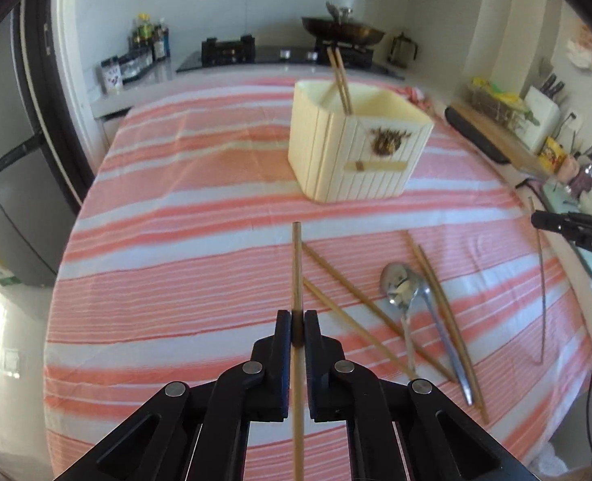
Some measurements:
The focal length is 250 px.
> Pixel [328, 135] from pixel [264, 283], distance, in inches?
6.5 in
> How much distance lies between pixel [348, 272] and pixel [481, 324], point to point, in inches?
7.3 in
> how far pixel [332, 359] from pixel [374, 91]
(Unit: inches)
15.0 in
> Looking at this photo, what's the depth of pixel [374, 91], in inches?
12.7 in
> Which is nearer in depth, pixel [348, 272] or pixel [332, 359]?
pixel [332, 359]
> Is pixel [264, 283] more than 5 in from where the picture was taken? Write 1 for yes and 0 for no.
1
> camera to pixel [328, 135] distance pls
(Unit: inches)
9.7 in
